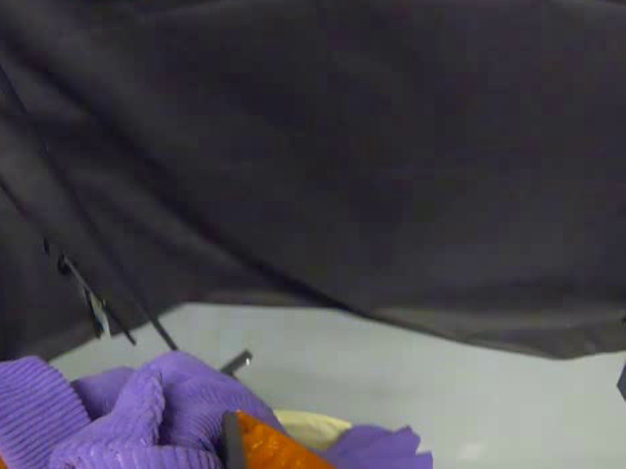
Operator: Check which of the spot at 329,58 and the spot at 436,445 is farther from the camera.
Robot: The spot at 436,445
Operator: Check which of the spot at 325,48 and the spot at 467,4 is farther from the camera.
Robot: The spot at 325,48
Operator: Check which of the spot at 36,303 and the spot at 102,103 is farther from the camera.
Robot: The spot at 36,303
